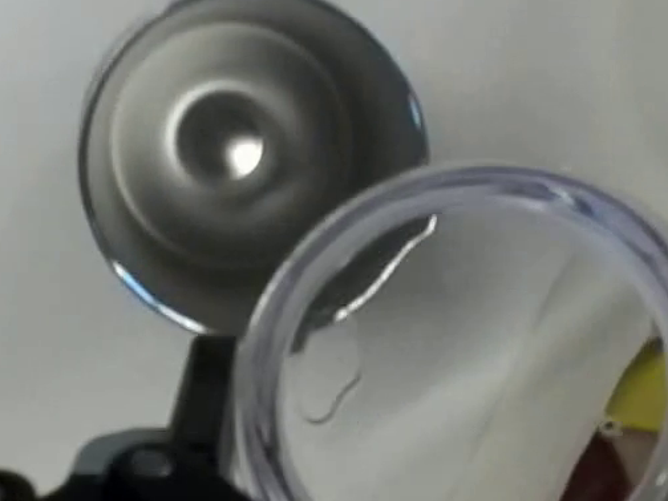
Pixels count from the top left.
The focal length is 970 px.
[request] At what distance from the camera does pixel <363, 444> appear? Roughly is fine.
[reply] 0.35 m
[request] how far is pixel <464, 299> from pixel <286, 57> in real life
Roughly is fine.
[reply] 0.11 m
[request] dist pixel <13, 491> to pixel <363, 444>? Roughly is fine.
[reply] 0.25 m
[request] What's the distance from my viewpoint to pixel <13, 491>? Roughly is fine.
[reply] 0.11 m
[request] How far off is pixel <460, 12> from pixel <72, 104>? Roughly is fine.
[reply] 0.13 m
